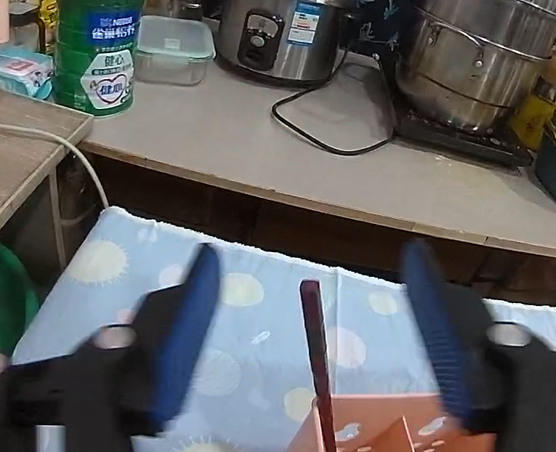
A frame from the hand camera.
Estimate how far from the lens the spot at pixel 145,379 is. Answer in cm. It's about 7.8 cm away.
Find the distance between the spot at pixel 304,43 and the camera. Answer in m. Maybe 0.743 m.
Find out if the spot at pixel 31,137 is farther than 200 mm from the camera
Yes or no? Yes.
